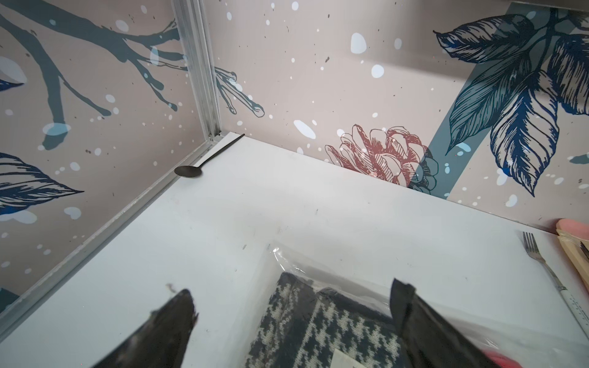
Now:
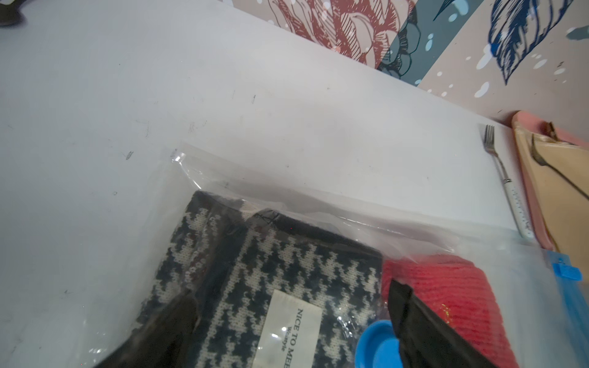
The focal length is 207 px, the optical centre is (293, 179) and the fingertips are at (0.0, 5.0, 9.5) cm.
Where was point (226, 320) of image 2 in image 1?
[304, 362]
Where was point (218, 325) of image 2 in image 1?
[299, 365]
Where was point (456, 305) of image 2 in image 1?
out of view
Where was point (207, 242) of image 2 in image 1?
[292, 305]
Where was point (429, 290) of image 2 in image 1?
out of view
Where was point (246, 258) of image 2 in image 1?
[315, 320]
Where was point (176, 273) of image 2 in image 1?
[272, 325]
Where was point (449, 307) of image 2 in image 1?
out of view
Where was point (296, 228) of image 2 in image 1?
[349, 304]
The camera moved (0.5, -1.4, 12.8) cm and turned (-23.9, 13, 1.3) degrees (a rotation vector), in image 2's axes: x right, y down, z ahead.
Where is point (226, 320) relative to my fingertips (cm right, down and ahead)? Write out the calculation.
In image 1: (304, 362)
Lens distortion: small
Corrected for the turn = (304, 362) rotated by (23.9, -13, -1.3) degrees = (261, 246)
Shift in y = 246 - 320 = -74 px
Pixels from centre = 246 - 179 = 67 px
Depth = (focal length × move down - pixels from centre × move ahead) / shift = (207 × (-1.4) - 67 × 12.8) / (-74) = (-289.8 - 857.6) / (-74) = -1147.4 / (-74) = 15.5 cm
Right of the camera ≈ -5.0 cm
Down from the camera ≈ 9.9 cm
From the fingertips = (right, down, depth) - fingertips = (-5.0, 9.9, 15.5) - (0.0, 5.0, 9.5) = (-5.0, 4.9, 6.0) cm
Between the fingers? no
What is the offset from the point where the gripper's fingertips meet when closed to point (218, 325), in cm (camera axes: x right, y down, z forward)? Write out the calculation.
In image 1: (299, 365)
Lens distortion: small
Corrected for the turn = (299, 365) rotated by (23.9, -13, -1.3) degrees = (257, 248)
Shift in y = 248 - 325 = -77 px
Pixels from centre = 248 - 179 = 69 px
Depth = (focal length × move down - pixels from centre × move ahead) / shift = (207 × (-1.4) - 69 × 12.8) / (-77) = (-289.8 - 883.2) / (-77) = -1173 / (-77) = 15.2 cm
Right of the camera ≈ -5.5 cm
Down from the camera ≈ 10.1 cm
From the fingertips = (right, down, depth) - fingertips = (-5.5, 10.1, 15.2) - (0.0, 5.0, 9.5) = (-5.5, 5.1, 5.7) cm
Between the fingers? no
